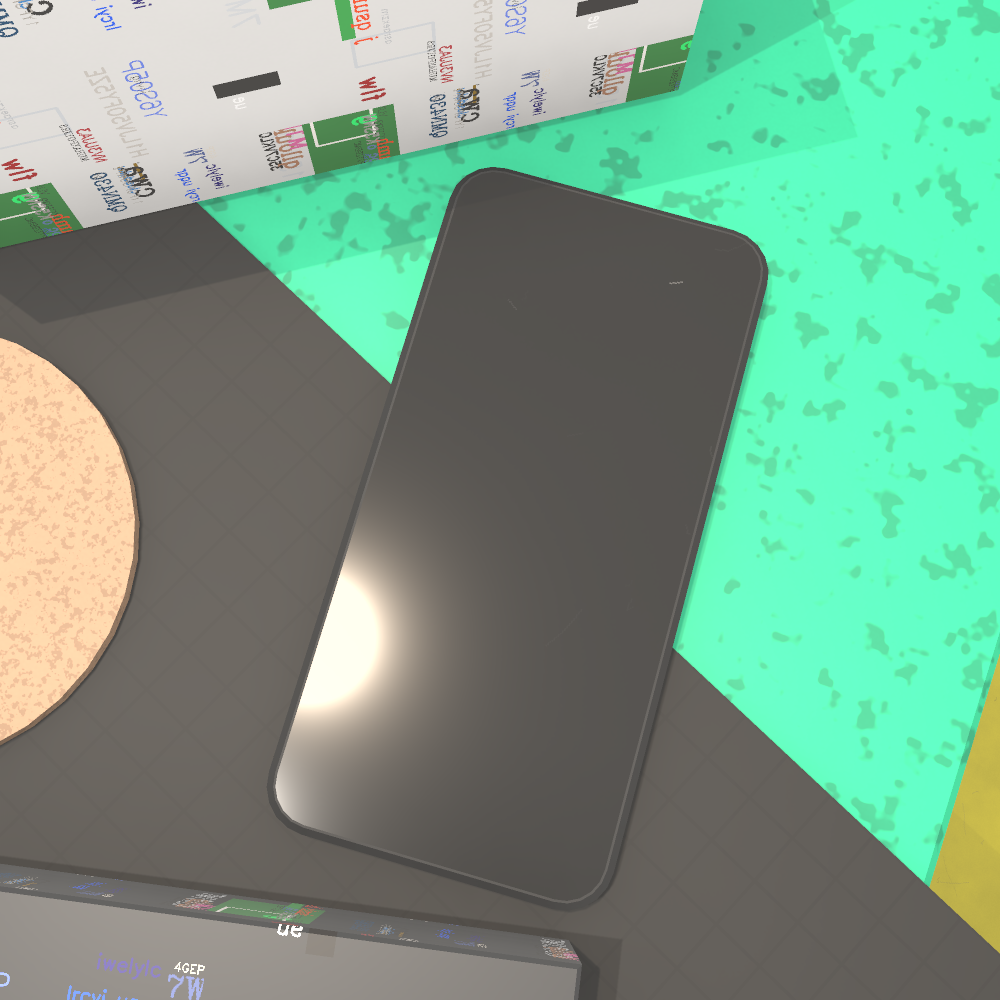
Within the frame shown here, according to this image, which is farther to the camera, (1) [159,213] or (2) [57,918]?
(1) [159,213]

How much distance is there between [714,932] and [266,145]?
18.7cm

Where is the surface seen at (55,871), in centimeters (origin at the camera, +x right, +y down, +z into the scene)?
(-9.0, 7.5, 28.0)

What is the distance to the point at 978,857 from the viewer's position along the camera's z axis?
3.666ft

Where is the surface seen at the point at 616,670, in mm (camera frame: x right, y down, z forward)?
(24, 35, 282)

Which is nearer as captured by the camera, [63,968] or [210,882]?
[63,968]

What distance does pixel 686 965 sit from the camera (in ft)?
0.914

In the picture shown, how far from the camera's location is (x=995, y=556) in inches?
11.78

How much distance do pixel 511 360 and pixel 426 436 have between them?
2.5 centimetres

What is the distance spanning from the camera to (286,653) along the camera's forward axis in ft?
0.953

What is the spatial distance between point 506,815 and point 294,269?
12.9 centimetres

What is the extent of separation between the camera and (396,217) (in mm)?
314

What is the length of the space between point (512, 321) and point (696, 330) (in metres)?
0.040

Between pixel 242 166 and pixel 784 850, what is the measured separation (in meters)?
0.184

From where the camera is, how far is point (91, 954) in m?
0.239

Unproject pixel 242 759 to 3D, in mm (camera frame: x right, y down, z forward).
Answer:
(-53, 54, 286)

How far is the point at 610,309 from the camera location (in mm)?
298

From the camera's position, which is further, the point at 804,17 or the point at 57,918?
the point at 804,17

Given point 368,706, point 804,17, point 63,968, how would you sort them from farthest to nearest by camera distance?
point 804,17 > point 368,706 > point 63,968

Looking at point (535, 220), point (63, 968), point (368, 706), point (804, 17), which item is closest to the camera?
point (63, 968)

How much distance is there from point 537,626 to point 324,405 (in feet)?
0.222

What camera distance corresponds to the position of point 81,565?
0.290 m

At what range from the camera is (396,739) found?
279 millimetres
